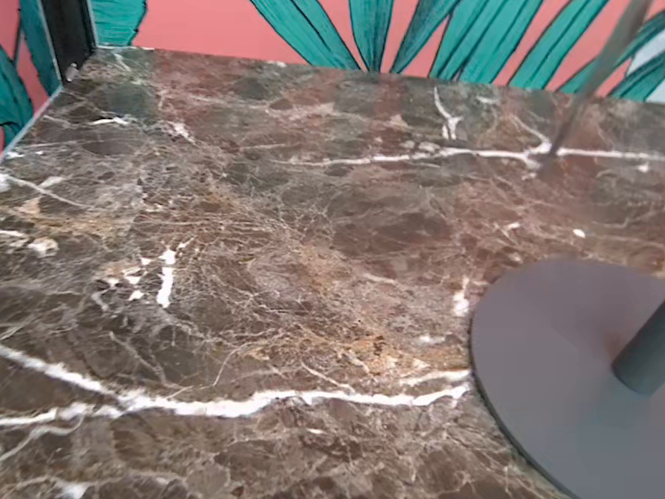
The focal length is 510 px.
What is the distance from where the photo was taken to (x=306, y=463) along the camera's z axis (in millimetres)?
191

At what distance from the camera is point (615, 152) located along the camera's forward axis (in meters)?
0.389

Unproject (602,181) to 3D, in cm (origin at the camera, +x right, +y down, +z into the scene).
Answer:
(17.0, -3.9, 36.0)

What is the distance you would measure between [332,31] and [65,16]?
0.230 m

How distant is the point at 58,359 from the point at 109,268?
5.6cm

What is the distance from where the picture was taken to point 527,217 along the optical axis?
32.4 centimetres

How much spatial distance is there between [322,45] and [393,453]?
368 millimetres

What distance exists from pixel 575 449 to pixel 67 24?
478 millimetres

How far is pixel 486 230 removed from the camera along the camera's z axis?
310mm

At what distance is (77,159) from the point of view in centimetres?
31.7

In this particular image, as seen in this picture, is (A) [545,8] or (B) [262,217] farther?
(A) [545,8]

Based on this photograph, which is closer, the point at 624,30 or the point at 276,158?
the point at 276,158

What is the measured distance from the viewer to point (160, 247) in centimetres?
26.9

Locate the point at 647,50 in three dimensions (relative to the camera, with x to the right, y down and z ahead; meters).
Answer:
(0.252, -0.148, 0.472)

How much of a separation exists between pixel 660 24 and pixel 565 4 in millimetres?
77

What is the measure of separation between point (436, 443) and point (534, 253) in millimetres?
135

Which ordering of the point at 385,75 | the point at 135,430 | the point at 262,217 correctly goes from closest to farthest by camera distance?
the point at 135,430 < the point at 262,217 < the point at 385,75

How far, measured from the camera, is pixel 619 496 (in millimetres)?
197

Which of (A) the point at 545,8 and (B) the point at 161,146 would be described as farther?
(A) the point at 545,8

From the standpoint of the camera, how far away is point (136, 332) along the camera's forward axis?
226 millimetres

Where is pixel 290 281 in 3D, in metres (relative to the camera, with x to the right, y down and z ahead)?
(-0.023, 0.016, 0.261)

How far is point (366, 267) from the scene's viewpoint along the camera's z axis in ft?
0.903

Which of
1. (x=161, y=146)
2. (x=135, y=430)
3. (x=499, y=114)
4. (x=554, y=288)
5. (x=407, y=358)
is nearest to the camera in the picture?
(x=135, y=430)
